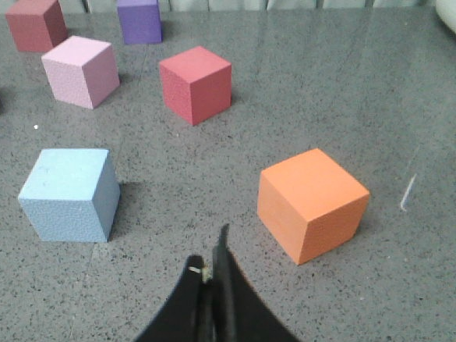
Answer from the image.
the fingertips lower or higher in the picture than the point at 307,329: Higher.
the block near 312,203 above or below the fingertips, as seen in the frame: Above.
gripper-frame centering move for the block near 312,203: 7.7 centimetres right, 4.7 centimetres down.
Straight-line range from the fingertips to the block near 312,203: 18.9 centimetres.
